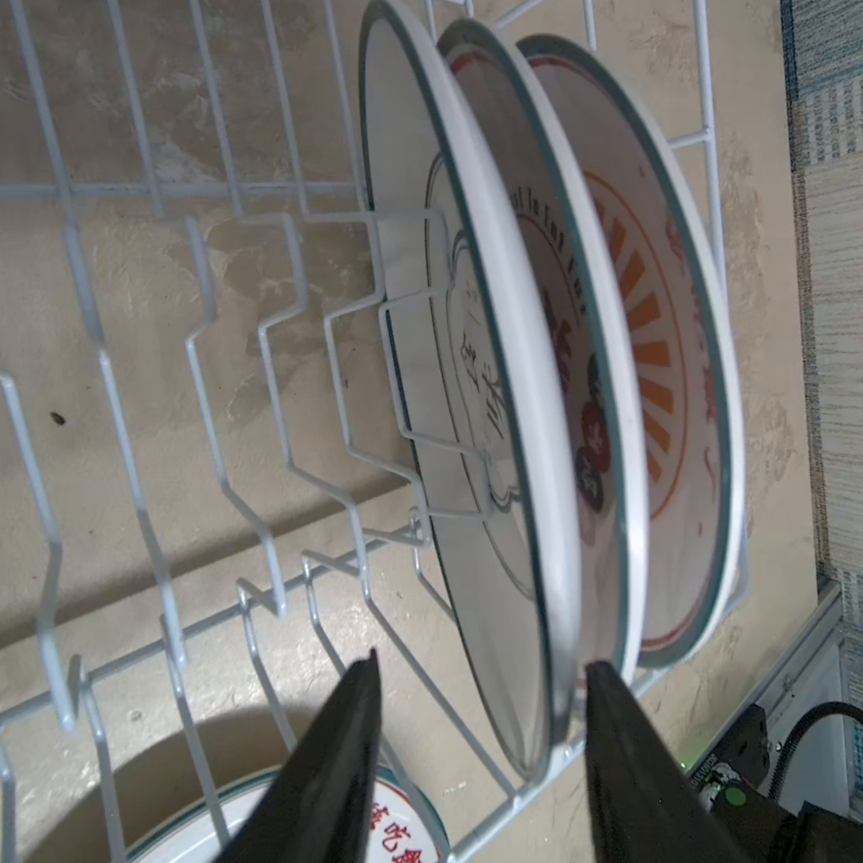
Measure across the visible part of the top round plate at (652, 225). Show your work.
True size ≈ 12.5 cm
Edges: (599, 63), (712, 630)
Apparent size = √((712 - 599)² + (630 - 63)²) = 578 px
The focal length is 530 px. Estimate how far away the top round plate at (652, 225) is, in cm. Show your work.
Depth = focal length · true size / apparent size = 530 · 12.5 / 578 = 11.5 cm
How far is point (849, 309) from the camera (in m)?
0.561
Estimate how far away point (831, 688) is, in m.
0.626
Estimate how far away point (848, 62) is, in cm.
51.3
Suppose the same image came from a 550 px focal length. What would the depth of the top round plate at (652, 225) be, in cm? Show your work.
Depth = focal length · true size / apparent size = 550 · 12.5 / 578 = 11.9 cm
